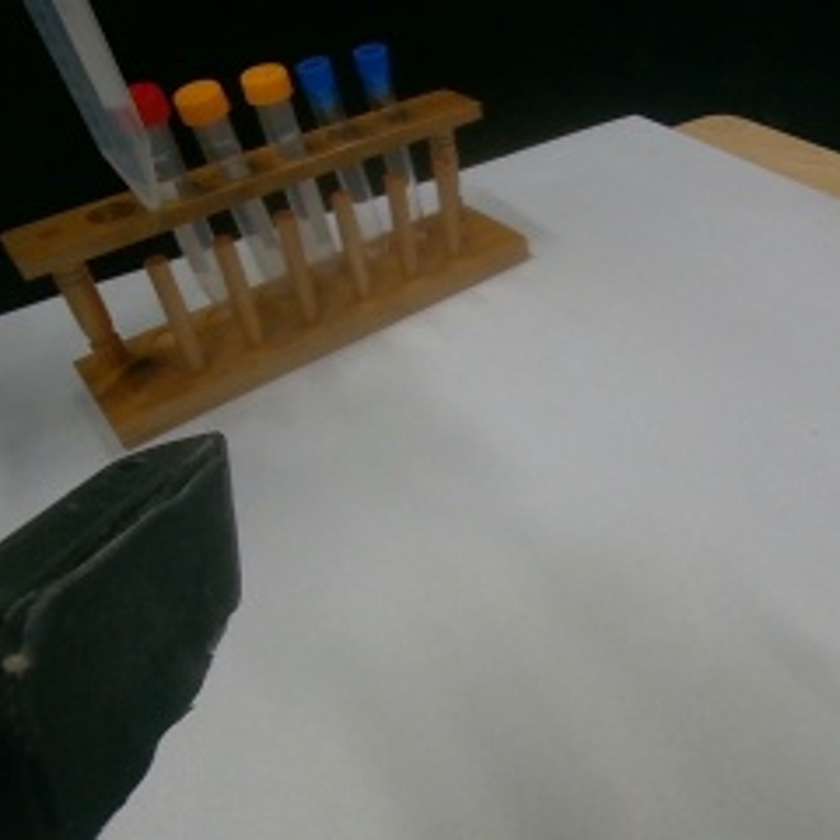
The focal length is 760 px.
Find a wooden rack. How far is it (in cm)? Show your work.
Location: (159, 376)
Endpoints: (85, 333), (457, 154)
Apparent size = sqrt((457 - 85)^2 + (333 - 154)^2) = 413 px
Real size ≈ 21.5 cm
Depth = focal length * real size / apparent size = 760 * 21.5 / 413 = 39.6 cm
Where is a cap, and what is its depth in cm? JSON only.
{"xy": [201, 99], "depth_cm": 32.6}
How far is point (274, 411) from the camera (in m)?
0.360
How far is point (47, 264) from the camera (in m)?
0.314
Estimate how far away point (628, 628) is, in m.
0.257
